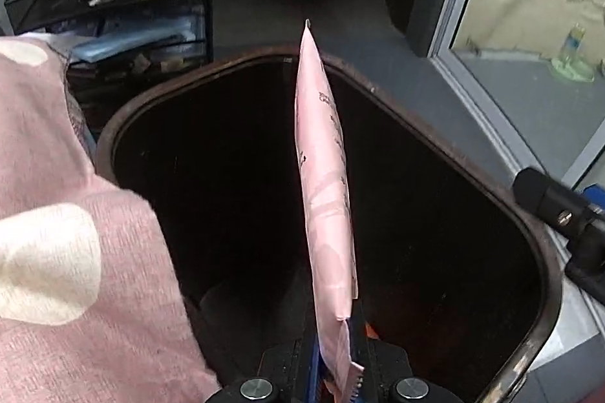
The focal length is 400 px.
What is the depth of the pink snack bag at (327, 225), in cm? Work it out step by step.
True size ≈ 1.2 cm
Opposite edges: (306, 228), (350, 223)
Size in the image = √((350 - 306)² + (228 - 223)²) = 44 px
Distance from the camera = focal length × true size / size in the image = 400 × 1.2 / 44 = 10.9 cm
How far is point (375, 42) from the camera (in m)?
1.629
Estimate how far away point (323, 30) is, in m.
1.670
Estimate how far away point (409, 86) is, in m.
1.433
